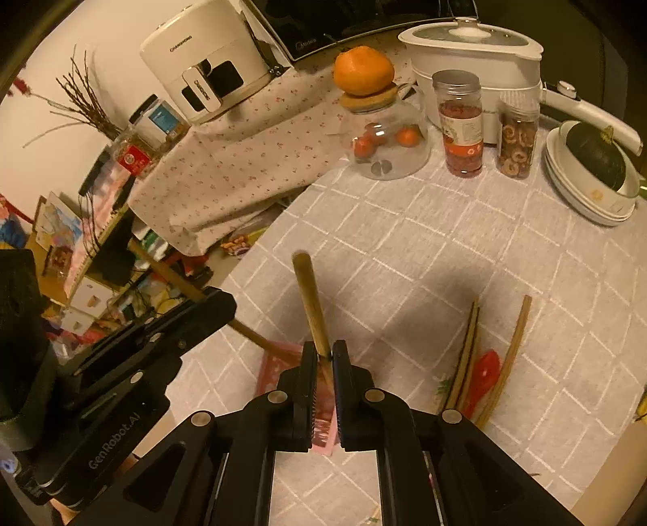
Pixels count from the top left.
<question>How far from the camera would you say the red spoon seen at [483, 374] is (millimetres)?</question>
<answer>191 mm</answer>
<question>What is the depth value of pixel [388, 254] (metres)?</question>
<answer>0.295 m</answer>
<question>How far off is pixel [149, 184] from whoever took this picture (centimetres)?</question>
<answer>49.2 cm</answer>
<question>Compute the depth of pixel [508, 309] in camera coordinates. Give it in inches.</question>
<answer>8.2 in</answer>
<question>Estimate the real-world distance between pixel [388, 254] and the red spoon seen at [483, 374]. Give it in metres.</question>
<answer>0.176 m</answer>
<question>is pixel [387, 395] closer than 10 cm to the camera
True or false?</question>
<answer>true</answer>
